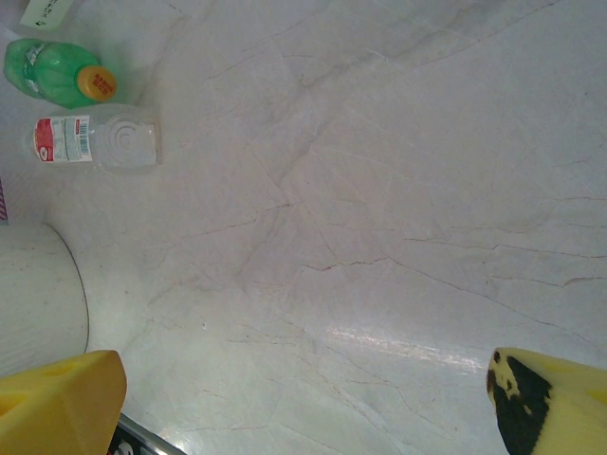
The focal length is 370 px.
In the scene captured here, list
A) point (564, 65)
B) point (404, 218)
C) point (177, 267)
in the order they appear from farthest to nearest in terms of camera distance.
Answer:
point (177, 267), point (404, 218), point (564, 65)

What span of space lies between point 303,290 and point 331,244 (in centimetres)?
4.5

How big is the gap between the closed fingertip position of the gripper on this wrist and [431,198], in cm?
14.7

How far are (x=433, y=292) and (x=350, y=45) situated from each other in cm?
15.6

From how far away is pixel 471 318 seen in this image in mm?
206

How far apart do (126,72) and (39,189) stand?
0.291 m

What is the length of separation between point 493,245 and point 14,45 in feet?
1.548

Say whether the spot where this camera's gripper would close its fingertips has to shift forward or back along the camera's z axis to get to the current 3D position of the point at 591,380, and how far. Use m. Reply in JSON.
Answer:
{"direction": "back", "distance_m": 0.021}

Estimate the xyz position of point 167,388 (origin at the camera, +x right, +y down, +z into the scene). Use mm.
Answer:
(-146, 177, 412)

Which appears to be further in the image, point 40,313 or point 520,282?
point 40,313

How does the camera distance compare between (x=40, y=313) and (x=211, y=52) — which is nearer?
(x=211, y=52)

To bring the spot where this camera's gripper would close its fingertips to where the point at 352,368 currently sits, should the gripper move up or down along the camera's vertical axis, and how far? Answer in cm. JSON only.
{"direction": "down", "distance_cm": 6.2}

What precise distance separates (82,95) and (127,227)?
13.9 centimetres

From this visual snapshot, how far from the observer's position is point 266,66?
0.263 metres

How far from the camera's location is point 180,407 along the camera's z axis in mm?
402

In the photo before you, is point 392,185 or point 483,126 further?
point 392,185

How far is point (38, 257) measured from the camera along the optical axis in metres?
0.482

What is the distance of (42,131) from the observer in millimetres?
359

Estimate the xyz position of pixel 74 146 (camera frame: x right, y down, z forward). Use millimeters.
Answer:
(-196, -72, 323)

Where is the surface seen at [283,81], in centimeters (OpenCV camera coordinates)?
(-1.1, -10.2, 25.7)

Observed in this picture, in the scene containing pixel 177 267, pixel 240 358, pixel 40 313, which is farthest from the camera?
pixel 40 313

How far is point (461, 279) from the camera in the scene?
207mm

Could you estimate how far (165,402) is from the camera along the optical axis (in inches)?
16.51

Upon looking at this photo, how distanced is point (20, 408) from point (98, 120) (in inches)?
11.57

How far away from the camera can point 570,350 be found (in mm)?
181

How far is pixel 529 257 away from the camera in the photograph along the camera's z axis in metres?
0.185

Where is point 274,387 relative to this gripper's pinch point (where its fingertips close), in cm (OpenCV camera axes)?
(-2.2, 9.7, 21.7)
